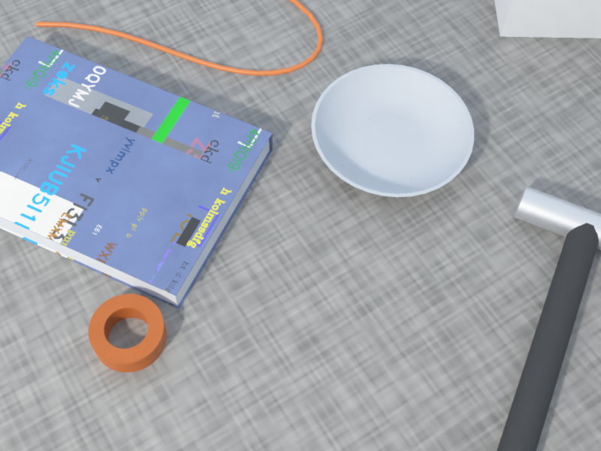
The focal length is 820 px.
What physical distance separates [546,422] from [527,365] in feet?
0.141

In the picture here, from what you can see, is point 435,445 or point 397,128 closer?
point 435,445

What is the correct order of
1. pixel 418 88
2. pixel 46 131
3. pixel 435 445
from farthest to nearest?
pixel 418 88 → pixel 46 131 → pixel 435 445

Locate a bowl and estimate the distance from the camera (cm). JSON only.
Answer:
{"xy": [392, 130], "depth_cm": 70.8}

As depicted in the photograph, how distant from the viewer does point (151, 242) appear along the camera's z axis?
24.61 inches

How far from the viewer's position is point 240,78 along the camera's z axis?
0.737m

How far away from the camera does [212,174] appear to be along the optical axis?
2.153 ft

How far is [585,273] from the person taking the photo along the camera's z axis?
0.625 metres

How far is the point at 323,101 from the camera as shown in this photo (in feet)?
2.285

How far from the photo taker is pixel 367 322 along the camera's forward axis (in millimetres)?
625

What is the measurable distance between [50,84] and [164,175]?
0.137 meters

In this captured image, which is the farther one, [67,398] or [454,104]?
[454,104]

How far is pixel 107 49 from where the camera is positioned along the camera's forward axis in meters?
0.749

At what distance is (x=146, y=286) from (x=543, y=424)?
303 mm

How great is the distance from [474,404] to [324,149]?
0.234 m

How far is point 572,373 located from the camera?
1.999 feet

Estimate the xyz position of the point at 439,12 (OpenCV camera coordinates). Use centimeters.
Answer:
(13.2, -20.2, 78.2)

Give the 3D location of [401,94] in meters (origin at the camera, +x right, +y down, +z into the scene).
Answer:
(0.088, -0.115, 0.720)
